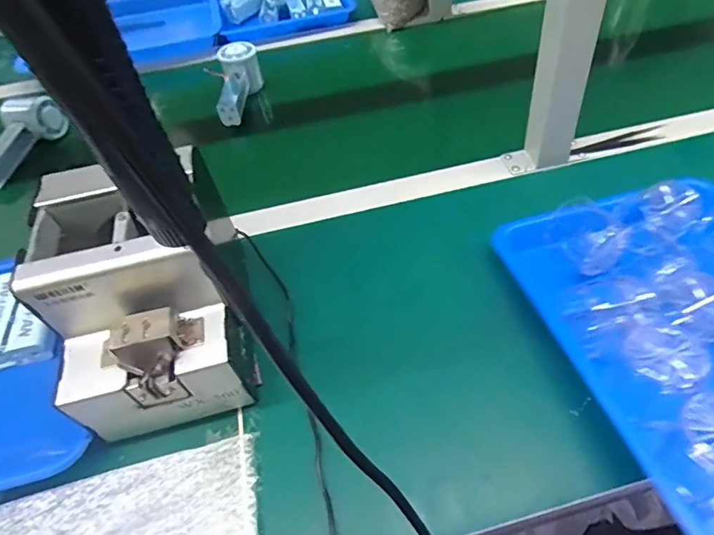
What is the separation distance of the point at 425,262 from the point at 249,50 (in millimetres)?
452

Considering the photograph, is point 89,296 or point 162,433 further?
point 162,433

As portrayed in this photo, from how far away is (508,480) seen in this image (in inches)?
15.57

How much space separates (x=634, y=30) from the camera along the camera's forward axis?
106.1 centimetres

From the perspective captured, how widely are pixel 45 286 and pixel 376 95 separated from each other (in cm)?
52.3

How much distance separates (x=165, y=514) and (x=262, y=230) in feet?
0.966

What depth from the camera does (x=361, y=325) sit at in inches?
18.68

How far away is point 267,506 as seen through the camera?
37.2cm

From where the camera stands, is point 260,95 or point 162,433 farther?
point 260,95

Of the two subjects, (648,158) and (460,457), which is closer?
(460,457)

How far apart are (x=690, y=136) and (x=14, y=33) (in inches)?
25.67

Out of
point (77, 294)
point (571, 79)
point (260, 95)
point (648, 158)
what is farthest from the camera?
point (260, 95)

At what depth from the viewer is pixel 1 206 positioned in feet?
2.425

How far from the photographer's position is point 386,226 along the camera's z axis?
1.773 ft

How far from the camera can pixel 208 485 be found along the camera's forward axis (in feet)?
1.273

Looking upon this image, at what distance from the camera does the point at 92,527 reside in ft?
1.244

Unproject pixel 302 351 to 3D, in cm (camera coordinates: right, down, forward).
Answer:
(-5.0, 7.9, 47.0)

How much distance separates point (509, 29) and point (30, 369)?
92.4 cm

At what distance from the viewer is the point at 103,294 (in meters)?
0.370

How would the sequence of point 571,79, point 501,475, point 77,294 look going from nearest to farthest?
point 77,294 < point 501,475 < point 571,79

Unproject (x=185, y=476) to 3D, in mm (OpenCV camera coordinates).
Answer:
(-133, 163, 396)

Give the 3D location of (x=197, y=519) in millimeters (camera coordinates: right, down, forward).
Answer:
(-116, 186, 372)

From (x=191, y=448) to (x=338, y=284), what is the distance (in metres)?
0.195
